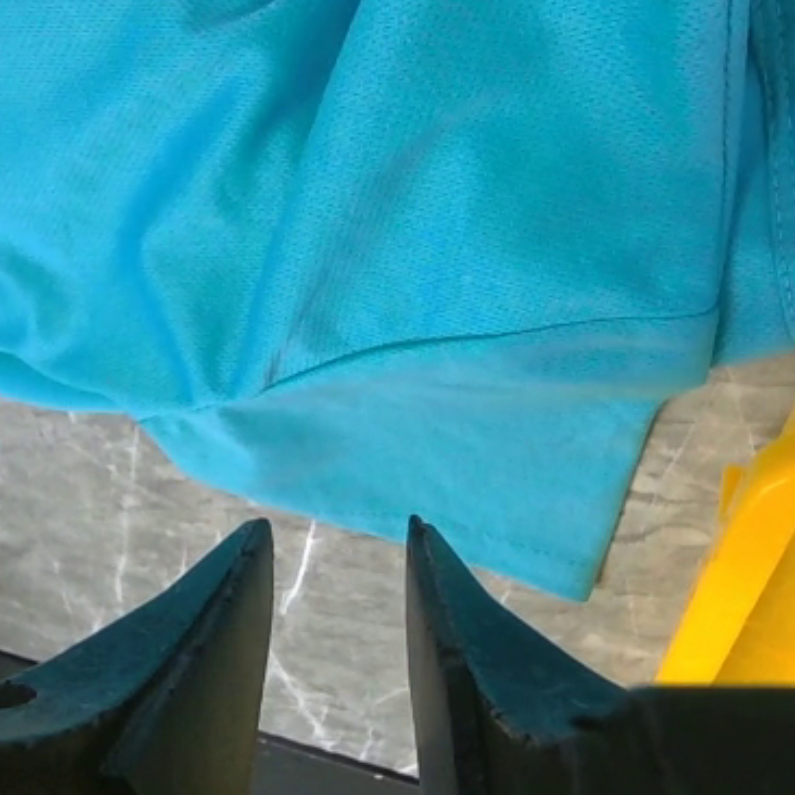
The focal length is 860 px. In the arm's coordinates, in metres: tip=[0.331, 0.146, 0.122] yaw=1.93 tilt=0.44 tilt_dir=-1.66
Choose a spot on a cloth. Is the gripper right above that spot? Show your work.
Cloth: pixel (385, 207)
Going straight down, the gripper lands at: (461, 340)
Gap right in the image ≈ -0.019 m
Gap up in the image ≈ 0.030 m
Image right, in the arm's axes = (cos(yaw), sin(yaw)) = (cos(1.93), sin(1.93)) = (-0.352, 0.936)
Image up, in the arm's axes = (-sin(yaw), cos(yaw)) = (-0.936, -0.352)
Move = gap right × image right + gap up × image up = -0.019 × (-0.352, 0.936) + 0.030 × (-0.936, -0.352) = (-0.021, -0.028) m
New position = tip + move = (0.331, 0.146) + (-0.021, -0.028) = (0.310, 0.118) m
Length of the move = √((-0.021)² + (-0.028)²) = 0.035 m
Lined up (within 0.02 m)? 0.035 ≥ 0.02, so no
